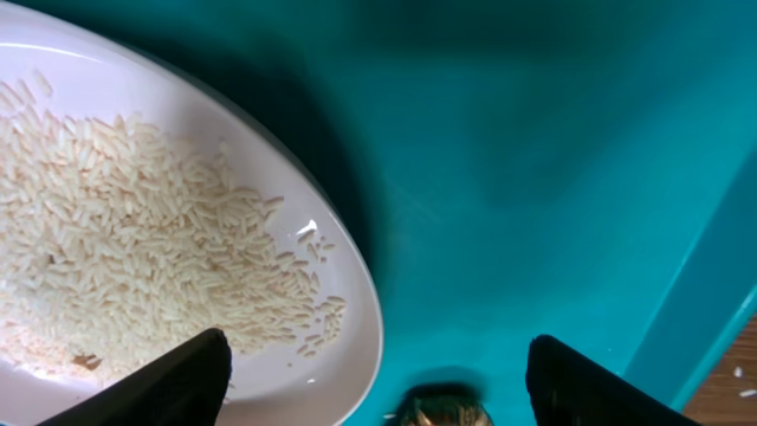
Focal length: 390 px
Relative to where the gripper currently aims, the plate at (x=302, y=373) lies 32 millimetres to the left and 59 millimetres down.
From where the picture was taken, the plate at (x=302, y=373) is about 161 millimetres away.
